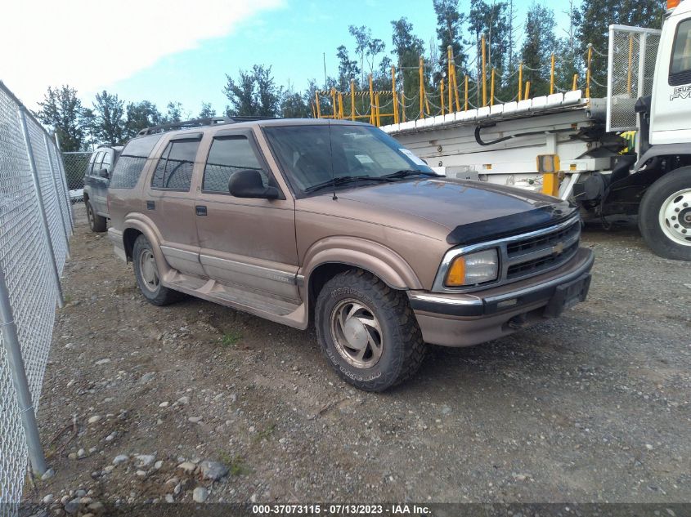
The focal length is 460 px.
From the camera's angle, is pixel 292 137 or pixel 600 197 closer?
pixel 292 137

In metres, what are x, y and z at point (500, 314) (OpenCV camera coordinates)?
(0.89, 0.32, 2.66)

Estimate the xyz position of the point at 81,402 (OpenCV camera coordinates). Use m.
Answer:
(-1.87, 1.02, 3.28)

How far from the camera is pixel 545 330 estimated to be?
13.1 ft

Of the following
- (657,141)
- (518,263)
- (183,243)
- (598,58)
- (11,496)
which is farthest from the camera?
(598,58)

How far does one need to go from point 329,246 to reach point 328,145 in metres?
1.15

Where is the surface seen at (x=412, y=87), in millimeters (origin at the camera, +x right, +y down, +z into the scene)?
(4434, -11301, 30594)

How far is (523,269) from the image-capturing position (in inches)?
112

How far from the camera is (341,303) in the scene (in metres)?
3.12

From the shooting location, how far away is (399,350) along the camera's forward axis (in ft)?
9.36

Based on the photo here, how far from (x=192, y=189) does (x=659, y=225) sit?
5.72 metres

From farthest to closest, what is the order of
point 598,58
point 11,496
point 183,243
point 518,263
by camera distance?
1. point 598,58
2. point 183,243
3. point 518,263
4. point 11,496

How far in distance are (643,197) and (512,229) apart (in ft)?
15.0

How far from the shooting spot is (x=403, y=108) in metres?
12.4

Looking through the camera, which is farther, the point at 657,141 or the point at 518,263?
the point at 657,141

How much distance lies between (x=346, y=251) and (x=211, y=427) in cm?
138

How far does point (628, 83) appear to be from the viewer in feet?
22.0

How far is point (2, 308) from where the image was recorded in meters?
2.44

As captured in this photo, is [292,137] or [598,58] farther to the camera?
[598,58]

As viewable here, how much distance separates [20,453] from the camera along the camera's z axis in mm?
2453

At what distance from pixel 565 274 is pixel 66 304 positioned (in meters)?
5.53

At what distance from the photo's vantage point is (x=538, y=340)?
381cm

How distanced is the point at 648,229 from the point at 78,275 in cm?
820
